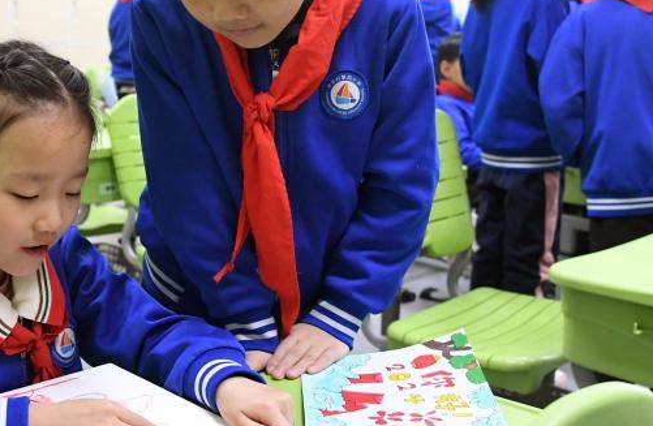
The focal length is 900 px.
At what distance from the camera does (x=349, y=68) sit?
1085mm

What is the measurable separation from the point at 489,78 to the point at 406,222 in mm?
1770

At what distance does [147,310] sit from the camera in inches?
43.6

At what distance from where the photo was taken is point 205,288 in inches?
44.6

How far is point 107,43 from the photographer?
19.2 ft

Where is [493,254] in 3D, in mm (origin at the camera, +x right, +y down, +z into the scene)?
(525, 130, 2951)

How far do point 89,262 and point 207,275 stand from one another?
157 millimetres

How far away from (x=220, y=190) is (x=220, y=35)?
19 centimetres

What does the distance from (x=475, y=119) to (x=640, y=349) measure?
1392 millimetres

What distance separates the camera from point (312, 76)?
1.06 metres

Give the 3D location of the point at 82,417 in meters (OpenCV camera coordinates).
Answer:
(-0.22, 0.18, 0.79)

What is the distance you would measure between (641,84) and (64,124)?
184cm

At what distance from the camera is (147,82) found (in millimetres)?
1109

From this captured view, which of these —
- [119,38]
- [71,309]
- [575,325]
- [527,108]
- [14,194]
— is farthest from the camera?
[119,38]

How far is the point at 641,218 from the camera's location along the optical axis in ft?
8.33

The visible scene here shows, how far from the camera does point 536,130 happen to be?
2743 mm

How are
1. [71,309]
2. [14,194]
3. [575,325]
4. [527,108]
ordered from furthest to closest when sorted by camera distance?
1. [527,108]
2. [575,325]
3. [71,309]
4. [14,194]

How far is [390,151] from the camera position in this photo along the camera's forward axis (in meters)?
1.13

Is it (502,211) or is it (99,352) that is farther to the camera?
(502,211)

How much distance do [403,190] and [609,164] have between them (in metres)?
1.50

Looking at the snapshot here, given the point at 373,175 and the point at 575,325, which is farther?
the point at 575,325

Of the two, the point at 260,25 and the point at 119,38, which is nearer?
the point at 260,25

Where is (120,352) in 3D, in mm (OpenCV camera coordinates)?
(-251, 170, 1080)
